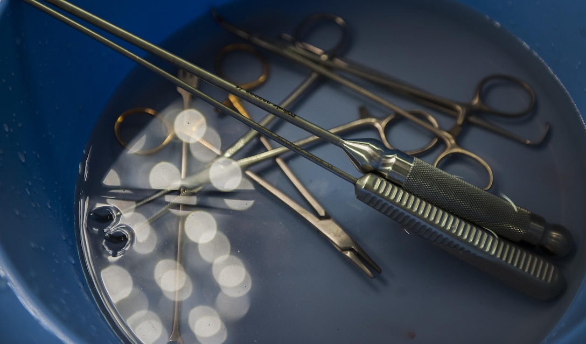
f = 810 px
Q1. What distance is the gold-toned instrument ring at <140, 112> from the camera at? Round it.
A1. 0.41 m

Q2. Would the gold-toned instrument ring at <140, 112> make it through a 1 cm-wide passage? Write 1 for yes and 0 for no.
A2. 0

